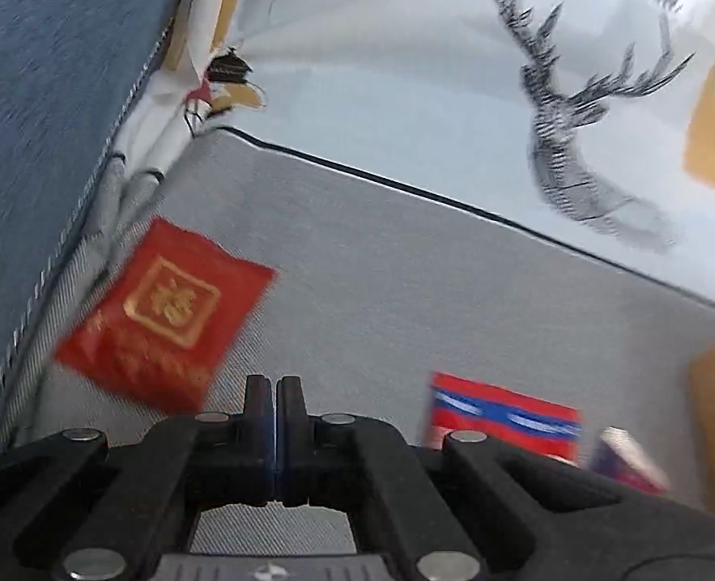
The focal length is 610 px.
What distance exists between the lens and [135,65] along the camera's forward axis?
232mm

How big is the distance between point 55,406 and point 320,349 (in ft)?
0.340

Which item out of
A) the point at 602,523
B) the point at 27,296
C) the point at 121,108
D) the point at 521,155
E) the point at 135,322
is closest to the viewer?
the point at 602,523

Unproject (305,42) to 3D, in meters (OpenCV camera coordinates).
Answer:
(-0.030, -0.156, 0.357)

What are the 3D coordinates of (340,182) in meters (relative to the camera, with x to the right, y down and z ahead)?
(-0.008, -0.055, 0.302)

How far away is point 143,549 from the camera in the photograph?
0.199ft

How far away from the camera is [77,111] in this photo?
0.548ft

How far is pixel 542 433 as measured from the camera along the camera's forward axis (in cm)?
24.7

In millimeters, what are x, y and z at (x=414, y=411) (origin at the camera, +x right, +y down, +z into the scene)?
(23, 48, 235)

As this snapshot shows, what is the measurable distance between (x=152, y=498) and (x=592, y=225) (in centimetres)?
34.4

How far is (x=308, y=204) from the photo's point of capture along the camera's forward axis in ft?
0.934

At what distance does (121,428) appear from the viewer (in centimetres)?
18.8

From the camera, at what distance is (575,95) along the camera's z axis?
398 mm

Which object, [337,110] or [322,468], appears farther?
[337,110]

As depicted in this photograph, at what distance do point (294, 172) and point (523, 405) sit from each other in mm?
157

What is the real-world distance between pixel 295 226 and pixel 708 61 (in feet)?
1.213

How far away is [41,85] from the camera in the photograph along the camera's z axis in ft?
0.440

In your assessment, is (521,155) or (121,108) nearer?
(121,108)

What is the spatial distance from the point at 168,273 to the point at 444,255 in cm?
13.6

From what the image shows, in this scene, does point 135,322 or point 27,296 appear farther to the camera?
point 135,322

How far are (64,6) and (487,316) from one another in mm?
220

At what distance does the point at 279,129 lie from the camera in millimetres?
314

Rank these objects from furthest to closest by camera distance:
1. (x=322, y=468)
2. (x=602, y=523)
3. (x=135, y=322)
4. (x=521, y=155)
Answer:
1. (x=521, y=155)
2. (x=135, y=322)
3. (x=322, y=468)
4. (x=602, y=523)
